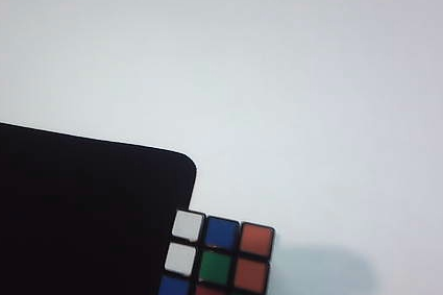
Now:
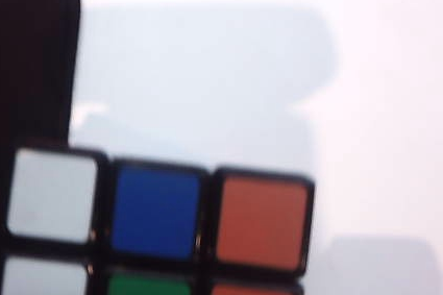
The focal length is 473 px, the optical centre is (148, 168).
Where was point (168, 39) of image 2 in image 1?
[232, 189]
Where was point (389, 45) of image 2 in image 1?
[332, 201]
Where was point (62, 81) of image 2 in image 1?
[184, 202]
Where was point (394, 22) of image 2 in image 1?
[335, 191]
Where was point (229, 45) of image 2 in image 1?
[259, 194]
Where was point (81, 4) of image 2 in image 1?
[196, 173]
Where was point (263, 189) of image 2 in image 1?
[257, 229]
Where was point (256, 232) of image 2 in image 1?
[254, 242]
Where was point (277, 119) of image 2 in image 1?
[280, 228]
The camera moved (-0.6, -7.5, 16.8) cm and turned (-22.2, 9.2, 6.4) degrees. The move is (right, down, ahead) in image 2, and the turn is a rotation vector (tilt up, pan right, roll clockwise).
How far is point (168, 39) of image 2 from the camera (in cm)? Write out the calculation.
In image 1: (232, 189)
Lens distortion: small
Without the rotation = (232, 189) rotated by (22.2, -9.2, -6.4) degrees = (148, -6)
Shift in y = -6 - 39 = -45 px
Pixels from centre = -6 - 168 = -174 px
Depth = (focal length * move down - pixels from centre * move ahead) / shift = (473 * (-7.5) - (-174) * 16.8) / (-45) = (-3547.5 - (-2923.2)) / (-45) = -624.3 / (-45) = 13.9 cm
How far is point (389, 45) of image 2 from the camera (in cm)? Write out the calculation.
In image 1: (332, 201)
Lens distortion: small
Without the rotation = (332, 201) rotated by (22.2, -9.2, -6.4) degrees = (248, -2)
Shift in x = 248 - 389 = -141 px
Pixels from centre = 248 - 148 = 100 px
Depth = (focal length * move right - pixels from centre * move ahead) / shift = (473 * (-0.6) - 100 * 16.8) / (-141) = (-283.8 - 1680) / (-141) = -1963.8 / (-141) = 13.9 cm
